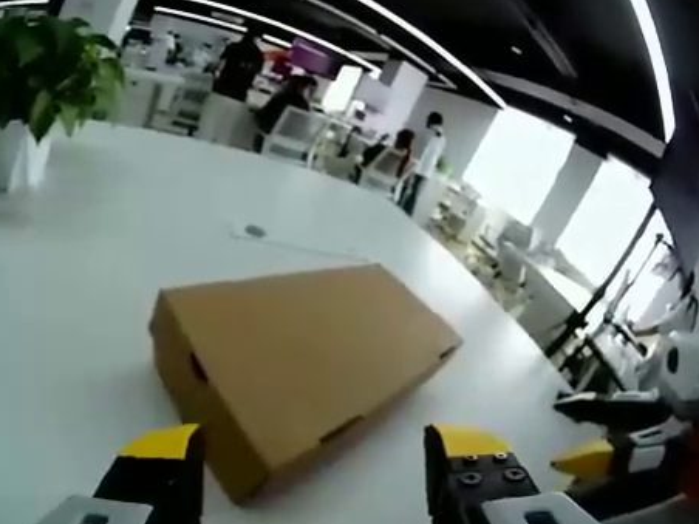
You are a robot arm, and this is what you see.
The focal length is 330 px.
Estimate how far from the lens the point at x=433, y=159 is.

about 375.4 centimetres

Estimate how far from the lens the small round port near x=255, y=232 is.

about 55.9 centimetres

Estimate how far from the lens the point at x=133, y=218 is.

about 42.1 centimetres

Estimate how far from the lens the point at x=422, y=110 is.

about 649.8 centimetres

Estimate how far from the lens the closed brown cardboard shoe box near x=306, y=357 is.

about 23.2 centimetres

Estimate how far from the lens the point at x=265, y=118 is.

about 258.7 centimetres

